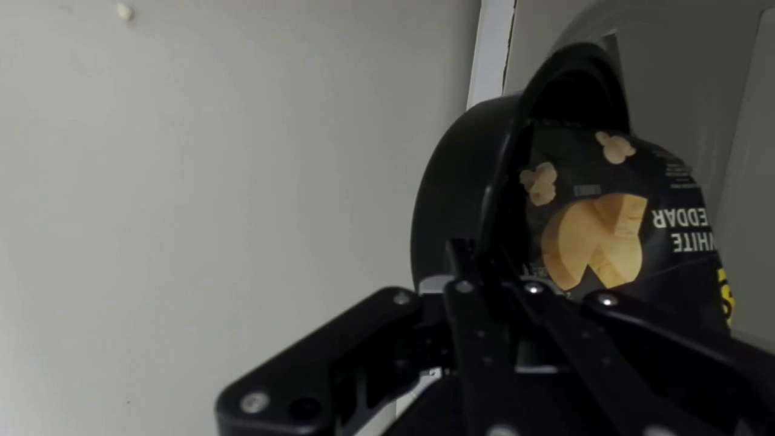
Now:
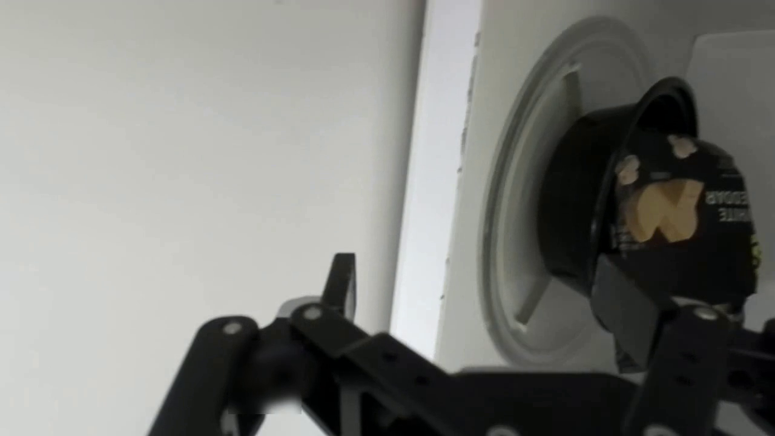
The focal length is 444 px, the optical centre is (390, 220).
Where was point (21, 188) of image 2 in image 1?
[234, 87]
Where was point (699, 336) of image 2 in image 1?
on the gripper
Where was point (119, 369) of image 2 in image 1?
[272, 210]
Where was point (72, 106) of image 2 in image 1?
[261, 44]
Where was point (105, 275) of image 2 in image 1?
[270, 147]
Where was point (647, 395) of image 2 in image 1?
on the gripper
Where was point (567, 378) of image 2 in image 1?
on the gripper
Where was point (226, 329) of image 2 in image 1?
on the gripper
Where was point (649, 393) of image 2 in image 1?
on the gripper
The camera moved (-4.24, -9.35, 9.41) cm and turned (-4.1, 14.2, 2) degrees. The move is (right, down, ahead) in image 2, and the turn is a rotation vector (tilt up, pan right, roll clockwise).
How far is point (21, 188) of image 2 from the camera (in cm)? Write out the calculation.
Match in image 1: (234, 87)
Lens distortion: small
Corrected for the turn = (234, 87) rotated by (4.1, -14.2, -2) degrees = (83, 39)
Disparity in y = 39 - 188 = -149 px
Pixels from centre = 39 - 220 = -181 px
Depth = (focal length · move down - pixels from centre · move ahead) / disparity = (444 · (-9.35) - (-181) · 9.41) / (-149) = (-4151.4 - (-1703.21)) / (-149) = -2448.19 / (-149) = 16.4 cm
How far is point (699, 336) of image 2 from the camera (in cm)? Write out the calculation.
Match in image 1: it moves with the camera, so can't triangulate
Depth ≈ 9.9 cm
